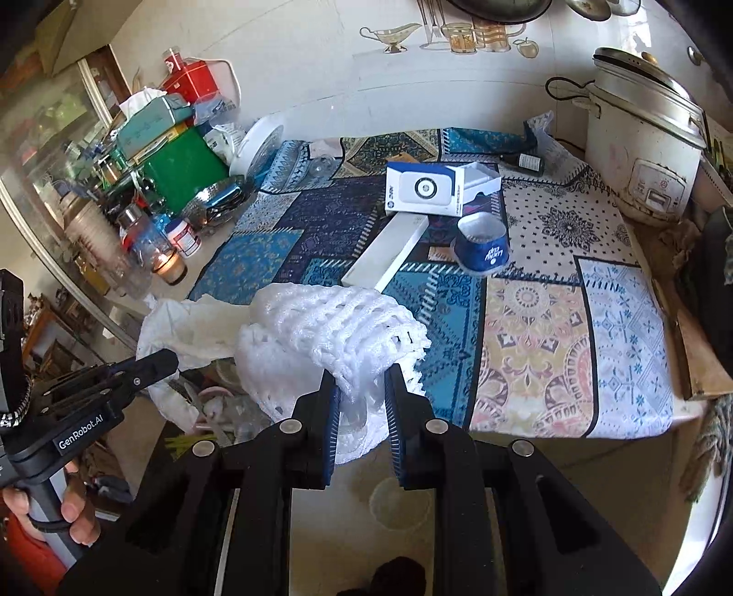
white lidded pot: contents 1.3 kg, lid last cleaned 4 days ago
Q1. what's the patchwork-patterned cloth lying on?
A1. the table

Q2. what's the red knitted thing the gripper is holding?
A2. it's white, not red

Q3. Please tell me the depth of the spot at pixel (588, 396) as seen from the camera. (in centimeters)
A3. 19.6cm

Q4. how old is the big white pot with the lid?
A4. can't tell from a photo

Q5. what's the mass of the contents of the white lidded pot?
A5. The contents of the white lidded pot are listed as 1.3 kg.

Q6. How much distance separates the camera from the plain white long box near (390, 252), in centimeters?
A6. 36.0cm

